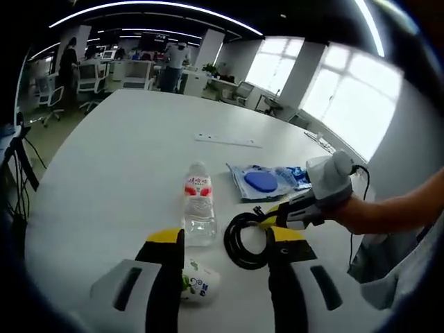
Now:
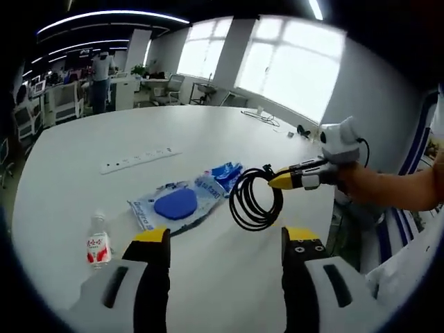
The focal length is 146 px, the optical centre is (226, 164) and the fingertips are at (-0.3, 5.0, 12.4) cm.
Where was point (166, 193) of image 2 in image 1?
[253, 171]
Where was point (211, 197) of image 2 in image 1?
[287, 185]
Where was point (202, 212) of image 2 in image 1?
[280, 192]
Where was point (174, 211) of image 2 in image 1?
[261, 184]
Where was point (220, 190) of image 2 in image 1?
[295, 182]
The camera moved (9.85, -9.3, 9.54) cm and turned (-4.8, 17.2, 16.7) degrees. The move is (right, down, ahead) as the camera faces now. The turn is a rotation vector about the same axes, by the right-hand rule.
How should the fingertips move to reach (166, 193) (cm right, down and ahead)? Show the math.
Same point in image 1: (253, 171)
Lens distortion: too large to triangulate
Depth by eye ≈ 33.3 cm
Right of the camera ≈ -14.8 cm
Down from the camera ≈ 6.9 cm
From the fingertips = (right, down, depth) − fingertips = (-14.8, 6.9, 33.3) − (-0.3, 5.0, 12.4) = (-14.5, 1.9, 20.9) cm
If I closed now, would that point be between the fingertips? no
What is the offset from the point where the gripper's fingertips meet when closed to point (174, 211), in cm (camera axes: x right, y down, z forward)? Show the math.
Same point in image 1: (261, 184)
Lens distortion: too large to triangulate
Depth by eye ≈ 29.5 cm
Right of the camera ≈ -11.4 cm
Down from the camera ≈ 10.2 cm
From the fingertips = (right, down, depth) − fingertips = (-11.4, 10.2, 29.5) − (-0.3, 5.0, 12.4) = (-11.1, 5.2, 17.1) cm
If I closed now, would that point be between the fingertips? no
